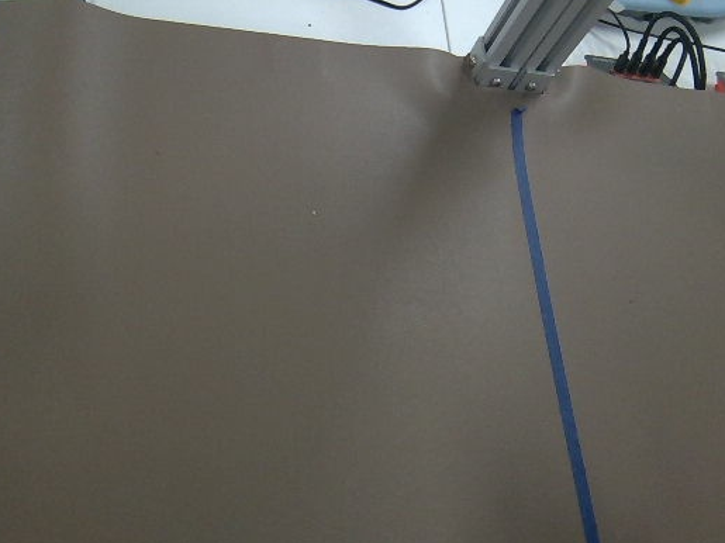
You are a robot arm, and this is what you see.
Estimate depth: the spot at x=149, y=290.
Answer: About 16.1 in
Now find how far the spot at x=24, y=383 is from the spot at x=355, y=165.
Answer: About 10.4 in
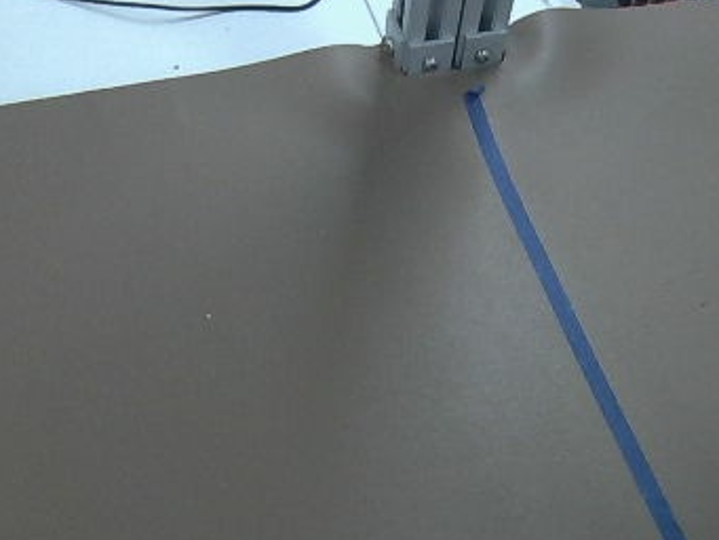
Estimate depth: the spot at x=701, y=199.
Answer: About 21.1 in
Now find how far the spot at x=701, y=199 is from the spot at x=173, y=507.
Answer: About 12.8 in
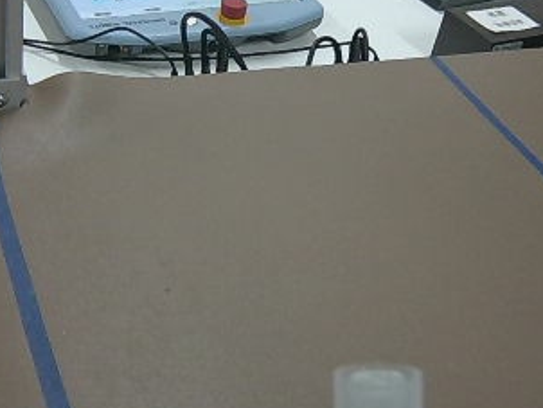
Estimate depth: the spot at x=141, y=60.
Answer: About 33.5 in
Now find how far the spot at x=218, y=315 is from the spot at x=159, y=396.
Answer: About 2.5 in
